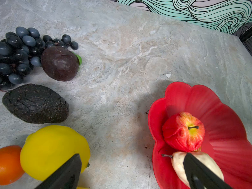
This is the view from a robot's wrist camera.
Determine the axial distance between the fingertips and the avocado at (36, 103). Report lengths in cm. 7.1 centimetres in the pointing direction.
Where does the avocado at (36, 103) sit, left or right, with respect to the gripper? I'd say left.
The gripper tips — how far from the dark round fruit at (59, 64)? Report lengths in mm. 189 millimetres, roughly.
